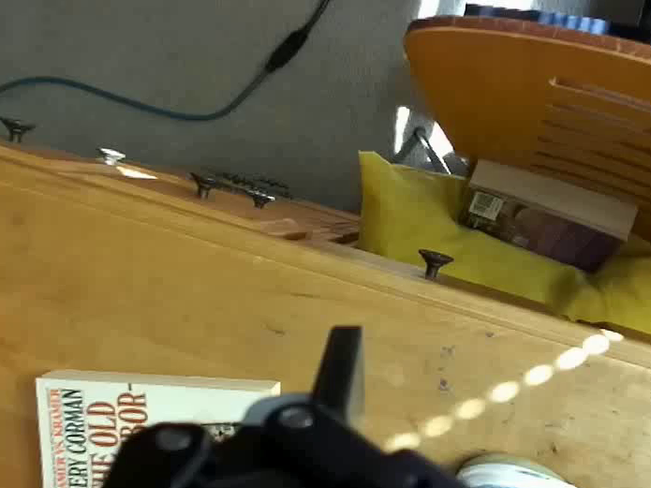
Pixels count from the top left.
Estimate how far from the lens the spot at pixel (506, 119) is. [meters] 0.55 m
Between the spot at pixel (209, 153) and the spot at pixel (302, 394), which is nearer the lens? The spot at pixel (302, 394)
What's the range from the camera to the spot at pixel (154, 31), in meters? 1.33 m
